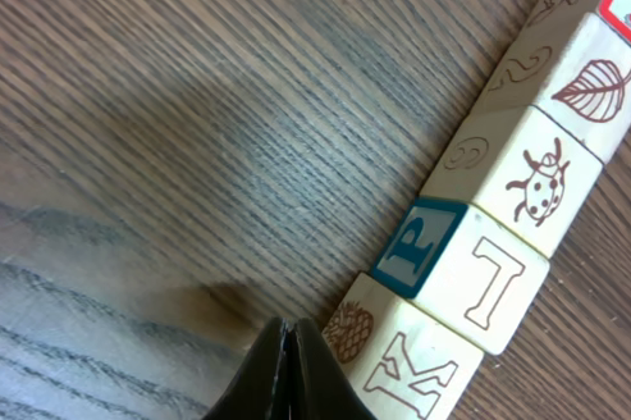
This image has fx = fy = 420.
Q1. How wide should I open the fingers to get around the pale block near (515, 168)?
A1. 0.038 m

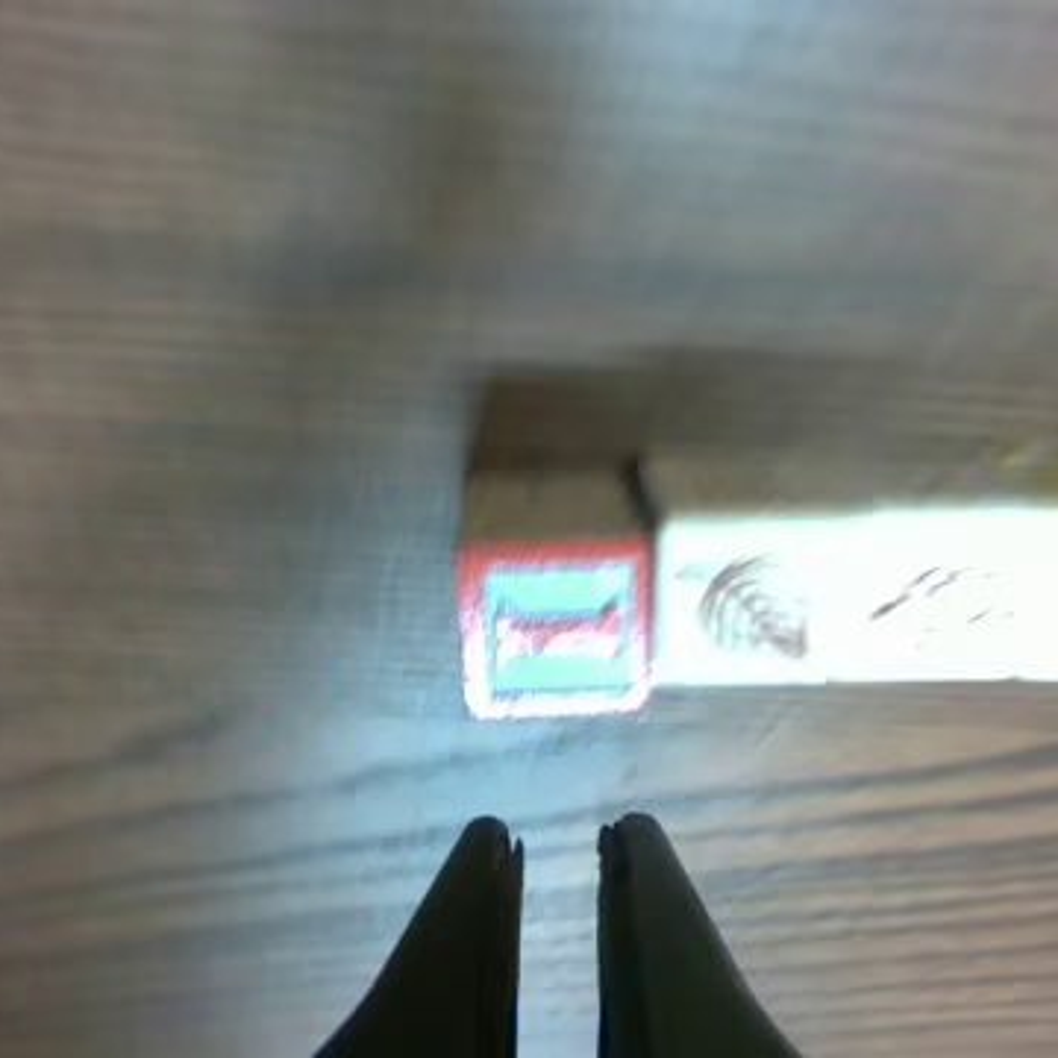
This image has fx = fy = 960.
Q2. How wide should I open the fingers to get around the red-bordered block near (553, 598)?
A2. 0.028 m

